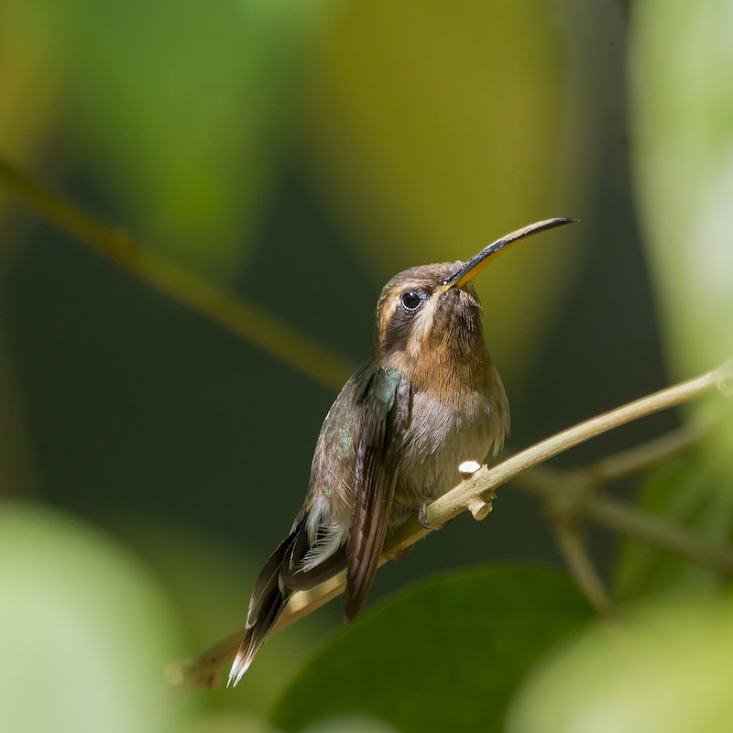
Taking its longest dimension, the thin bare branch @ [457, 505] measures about 8.5 centimeters.
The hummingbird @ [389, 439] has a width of 2.5 centimeters.
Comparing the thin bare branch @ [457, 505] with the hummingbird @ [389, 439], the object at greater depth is the hummingbird.
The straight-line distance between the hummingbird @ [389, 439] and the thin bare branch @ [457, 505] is 6.0 centimeters.
